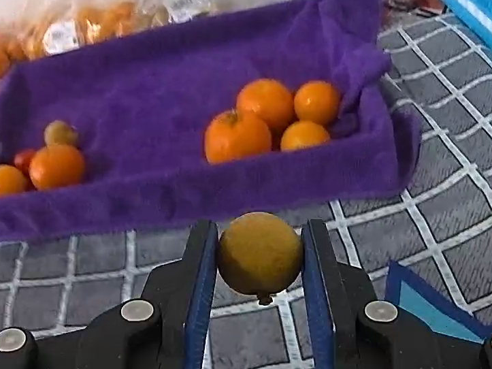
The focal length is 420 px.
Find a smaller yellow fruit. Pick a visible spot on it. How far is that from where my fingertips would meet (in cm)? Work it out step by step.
Where the fingertips would meet: pixel (262, 240), depth ≈ 12.9 cm
Smaller yellow fruit: pixel (260, 259), depth ≈ 10.5 cm
Ahead = object depth − fingertip depth = 10.5 − 12.9 = -2.4 cm
Right of the fingertips ≈ -0.1 cm
Down from the fingertips ≈ -0.2 cm
Straight-line distance = √(ahead² + right² + down²) = √((-2.4)² + (-0.1)² + (-0.2)²) = 2.4 cm
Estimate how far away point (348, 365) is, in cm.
6.6
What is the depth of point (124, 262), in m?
0.23
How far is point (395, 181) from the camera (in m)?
0.23
